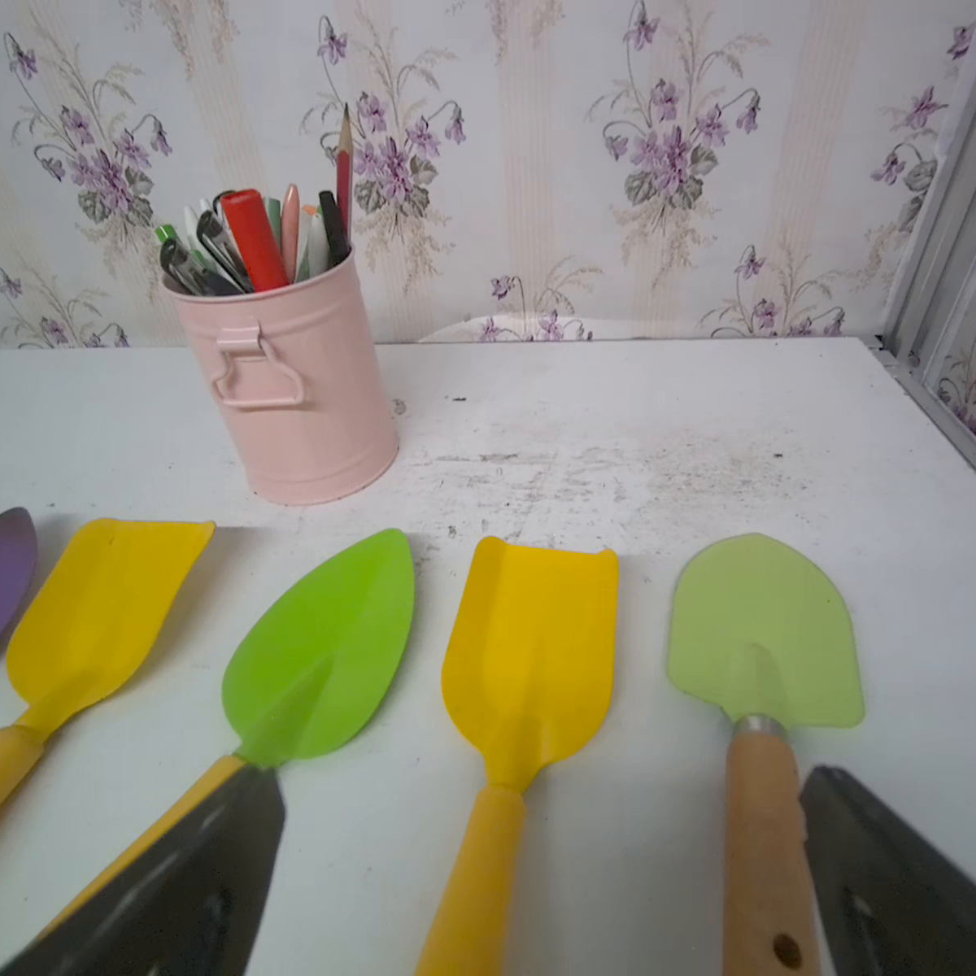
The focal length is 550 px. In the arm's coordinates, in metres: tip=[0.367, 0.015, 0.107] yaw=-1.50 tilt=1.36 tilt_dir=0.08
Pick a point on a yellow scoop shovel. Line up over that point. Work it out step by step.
Yellow scoop shovel: at (528, 643)
Spot straight below the gripper: (538, 968)
Error right in the picture ≈ -0.002 m
Error up in the picture ≈ 0.097 m
Picture right, in the arm's axes = (cos(yaw), sin(yaw)) = (cos(-1.50), sin(-1.50)) = (0.071, -0.997)
Picture up, in the arm's axes = (-sin(yaw), cos(yaw)) = (0.997, 0.071)
Move = error right × picture right + error up × picture up = -0.002 × (0.071, -0.997) + 0.097 × (0.997, 0.071) = (0.097, 0.009) m
Target = tip + move = (0.367, 0.015) + (0.097, 0.009) = (0.464, 0.024) m
Length of the move = √(0.097² + 0.009²) = 0.097 m
Lined up already (within 0.02 m)? 0.097 ≥ 0.02, so no
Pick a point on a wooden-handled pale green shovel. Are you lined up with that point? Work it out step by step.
Wooden-handled pale green shovel: at (765, 633)
Spot straight below the gripper: (538, 968)
Error right in the picture ≈ 0.102 m
Error up in the picture ≈ 0.110 m
Picture right, in the arm's axes = (cos(yaw), sin(yaw)) = (cos(-1.50), sin(-1.50)) = (0.071, -0.997)
Picture up, in the arm's axes = (-sin(yaw), cos(yaw)) = (0.997, 0.071)
Move = error right × picture right + error up × picture up = 0.102 × (0.071, -0.997) + 0.110 × (0.997, 0.071) = (0.117, -0.094) m
Target = tip + move = (0.367, 0.015) + (0.117, -0.094) = (0.484, -0.079) m
Length of the move = √(0.117² + (-0.094)²) = 0.150 m
Lined up (within 0.02 m)? 0.150 ≥ 0.02, so no
